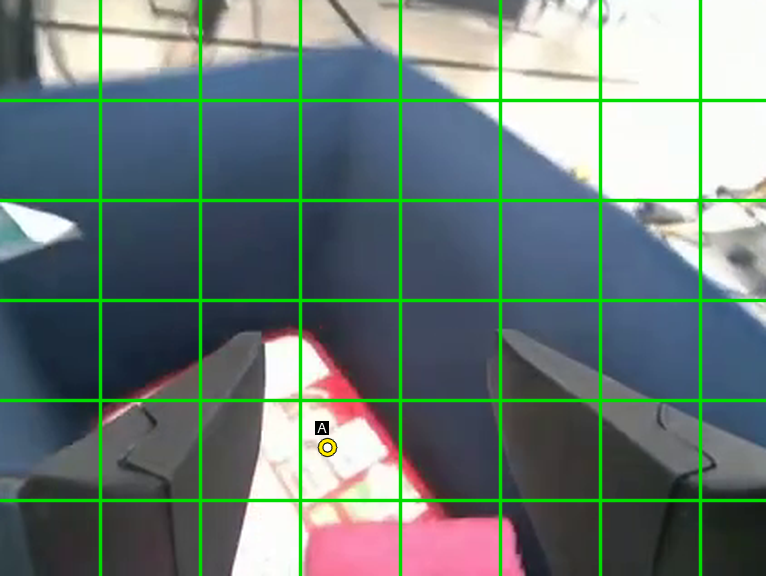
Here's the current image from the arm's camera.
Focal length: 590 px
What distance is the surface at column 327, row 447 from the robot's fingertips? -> Something like 25.7 centimeters.
